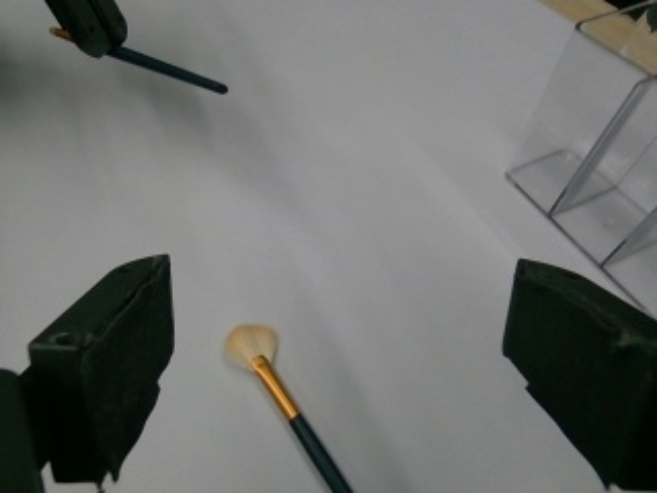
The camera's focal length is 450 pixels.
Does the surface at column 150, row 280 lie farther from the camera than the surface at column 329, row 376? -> Nope.
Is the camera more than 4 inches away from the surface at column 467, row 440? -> Yep.
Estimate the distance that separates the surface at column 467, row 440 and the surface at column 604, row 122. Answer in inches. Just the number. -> 6.6
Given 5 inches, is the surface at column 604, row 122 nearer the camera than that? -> Nope.
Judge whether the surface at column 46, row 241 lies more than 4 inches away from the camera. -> Yep.
